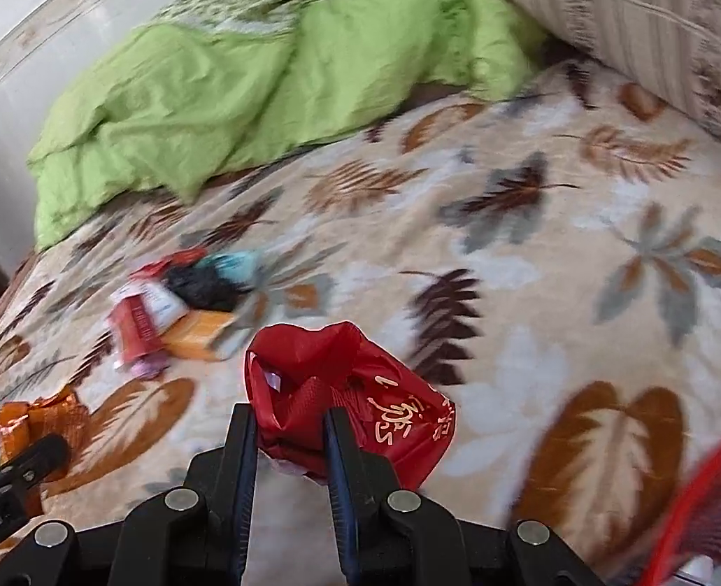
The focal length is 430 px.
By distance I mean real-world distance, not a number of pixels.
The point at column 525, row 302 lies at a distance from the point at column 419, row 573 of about 27.0 cm.
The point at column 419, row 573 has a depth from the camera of 6.2 cm.
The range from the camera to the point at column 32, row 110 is 83.2 cm.
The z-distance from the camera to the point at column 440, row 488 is 22.6 cm.
